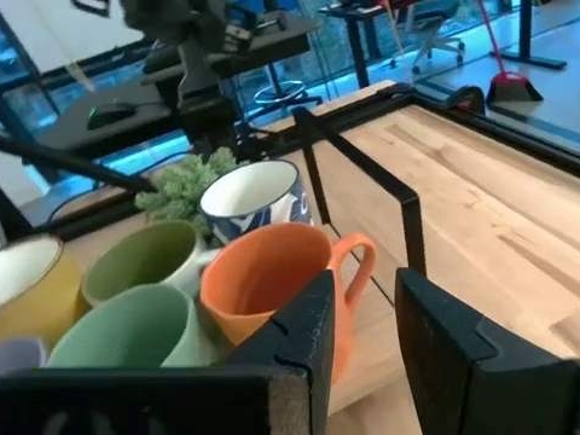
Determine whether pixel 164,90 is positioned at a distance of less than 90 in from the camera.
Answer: Yes.
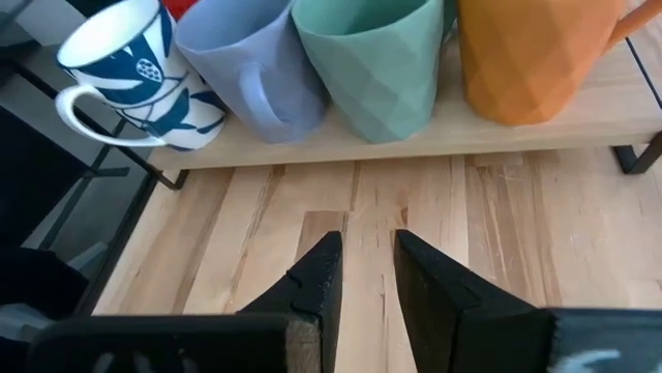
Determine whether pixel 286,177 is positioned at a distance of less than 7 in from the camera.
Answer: No.
